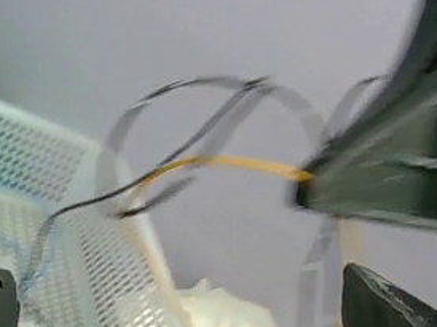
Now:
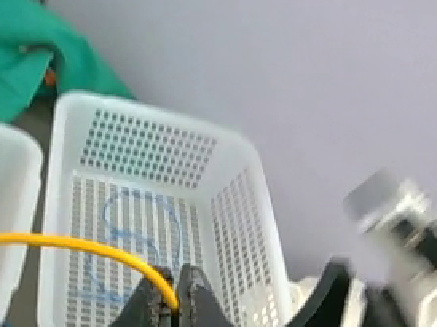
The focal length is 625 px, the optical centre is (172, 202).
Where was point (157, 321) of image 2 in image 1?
on the gripper
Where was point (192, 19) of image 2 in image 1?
[61, 32]
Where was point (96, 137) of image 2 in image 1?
out of view
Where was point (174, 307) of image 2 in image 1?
on the gripper
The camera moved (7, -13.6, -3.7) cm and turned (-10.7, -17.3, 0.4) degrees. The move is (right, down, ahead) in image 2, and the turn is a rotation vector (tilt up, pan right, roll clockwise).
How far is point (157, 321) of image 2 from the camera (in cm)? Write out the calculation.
Same point in image 1: it moves with the camera, so can't triangulate
Estimated depth ≈ 10.7 cm
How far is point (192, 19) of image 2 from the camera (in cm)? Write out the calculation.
Same point in image 1: (61, 32)
Lens distortion: small
Without the rotation = (61, 32) rotated by (10.7, 17.3, -0.4) degrees = (249, -100)
Disparity in y = -100 - 19 = -119 px
Pixels from centre = -100 - 202 = -302 px
Depth = (focal length × move down - pixels from centre × move ahead) / disparity = (625 × (-13.6) - (-302) × (-3.7)) / (-119) = (-8500 - 1117.4) / (-119) = -9617.4 / (-119) = 80.8 cm
